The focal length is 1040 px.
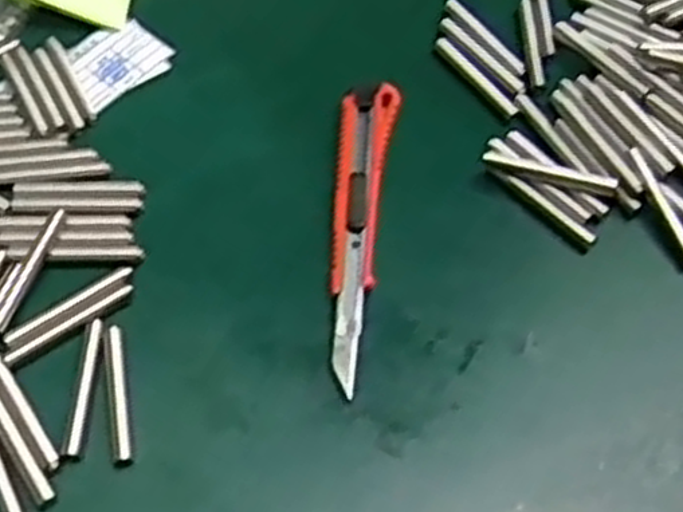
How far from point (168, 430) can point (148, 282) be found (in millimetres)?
68

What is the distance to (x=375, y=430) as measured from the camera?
0.409 m

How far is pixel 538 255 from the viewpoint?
17.75 inches

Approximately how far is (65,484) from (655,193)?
10.72 inches

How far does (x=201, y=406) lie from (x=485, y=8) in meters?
0.258

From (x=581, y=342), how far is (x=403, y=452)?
89 mm

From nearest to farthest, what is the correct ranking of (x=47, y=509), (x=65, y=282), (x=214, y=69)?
(x=47, y=509) < (x=65, y=282) < (x=214, y=69)

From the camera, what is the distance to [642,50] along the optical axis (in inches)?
19.33

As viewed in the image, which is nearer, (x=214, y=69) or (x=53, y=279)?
(x=53, y=279)

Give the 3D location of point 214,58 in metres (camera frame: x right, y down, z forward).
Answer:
(-0.064, -0.100, 0.519)

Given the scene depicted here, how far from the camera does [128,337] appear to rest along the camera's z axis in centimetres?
42.7

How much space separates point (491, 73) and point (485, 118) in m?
0.026

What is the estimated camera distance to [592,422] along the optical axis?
410mm

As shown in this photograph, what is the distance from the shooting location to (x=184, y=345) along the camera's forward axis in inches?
16.93

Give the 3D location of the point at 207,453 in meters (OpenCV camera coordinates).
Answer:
(-0.052, 0.077, 0.405)

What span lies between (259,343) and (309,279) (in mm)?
37

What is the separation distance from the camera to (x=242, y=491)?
15.56 inches

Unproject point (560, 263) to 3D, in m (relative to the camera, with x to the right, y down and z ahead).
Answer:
(0.094, 0.003, 0.449)

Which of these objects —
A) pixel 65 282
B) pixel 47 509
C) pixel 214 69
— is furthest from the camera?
pixel 214 69

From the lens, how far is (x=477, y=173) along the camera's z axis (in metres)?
0.474

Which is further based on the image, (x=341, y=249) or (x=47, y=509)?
(x=341, y=249)

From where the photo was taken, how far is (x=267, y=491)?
39.6 centimetres
